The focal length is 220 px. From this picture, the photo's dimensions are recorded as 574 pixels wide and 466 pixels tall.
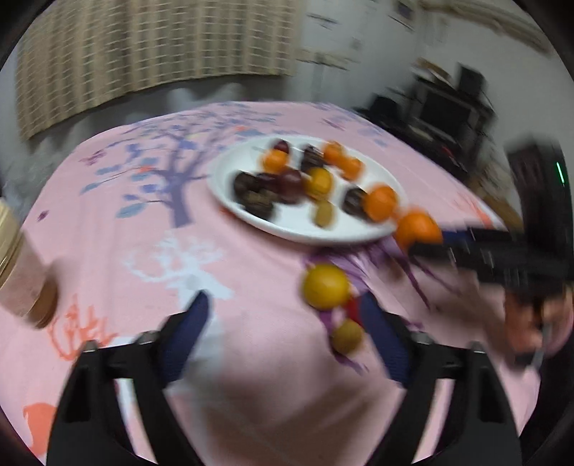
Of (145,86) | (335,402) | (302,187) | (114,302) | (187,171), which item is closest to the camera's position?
(335,402)

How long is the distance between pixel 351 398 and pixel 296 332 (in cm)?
7.0

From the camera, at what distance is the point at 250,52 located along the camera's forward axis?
0.69 m

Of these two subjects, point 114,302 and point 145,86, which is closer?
point 114,302

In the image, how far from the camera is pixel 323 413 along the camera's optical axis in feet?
0.38

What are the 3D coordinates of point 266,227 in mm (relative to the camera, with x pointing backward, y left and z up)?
(-199, 16, 8)

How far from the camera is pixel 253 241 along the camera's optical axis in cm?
22.3

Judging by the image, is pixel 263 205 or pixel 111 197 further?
pixel 111 197

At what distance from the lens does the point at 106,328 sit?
131 mm

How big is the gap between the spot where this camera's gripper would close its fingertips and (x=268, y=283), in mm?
63

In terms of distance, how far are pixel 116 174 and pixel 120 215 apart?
135mm

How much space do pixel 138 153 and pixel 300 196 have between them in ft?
1.12

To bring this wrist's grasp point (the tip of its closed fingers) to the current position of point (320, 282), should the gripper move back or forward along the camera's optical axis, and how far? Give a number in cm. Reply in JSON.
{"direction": "forward", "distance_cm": 3.2}

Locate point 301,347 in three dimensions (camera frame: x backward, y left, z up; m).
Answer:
(-0.153, -0.013, -0.085)

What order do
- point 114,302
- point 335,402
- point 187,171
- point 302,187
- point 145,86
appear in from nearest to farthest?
point 335,402, point 114,302, point 302,187, point 187,171, point 145,86

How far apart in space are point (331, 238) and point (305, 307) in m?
0.06

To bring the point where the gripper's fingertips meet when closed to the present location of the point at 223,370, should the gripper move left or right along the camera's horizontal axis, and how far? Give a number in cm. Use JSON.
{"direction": "left", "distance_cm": 4.3}

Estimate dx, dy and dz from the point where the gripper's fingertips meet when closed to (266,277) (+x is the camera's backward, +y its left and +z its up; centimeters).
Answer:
(-6.5, 1.5, -0.3)

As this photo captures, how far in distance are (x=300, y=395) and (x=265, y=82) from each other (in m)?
1.24

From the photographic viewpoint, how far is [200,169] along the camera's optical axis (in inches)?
12.43

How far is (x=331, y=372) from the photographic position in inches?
5.42

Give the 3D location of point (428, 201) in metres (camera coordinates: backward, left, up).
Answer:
(-0.321, -0.251, 0.059)

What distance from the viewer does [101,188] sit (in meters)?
0.26

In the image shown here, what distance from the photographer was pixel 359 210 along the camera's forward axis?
25.0 centimetres

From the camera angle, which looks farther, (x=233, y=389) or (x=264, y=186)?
(x=264, y=186)

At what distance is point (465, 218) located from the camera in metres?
0.30

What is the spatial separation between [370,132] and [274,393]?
1.981 feet
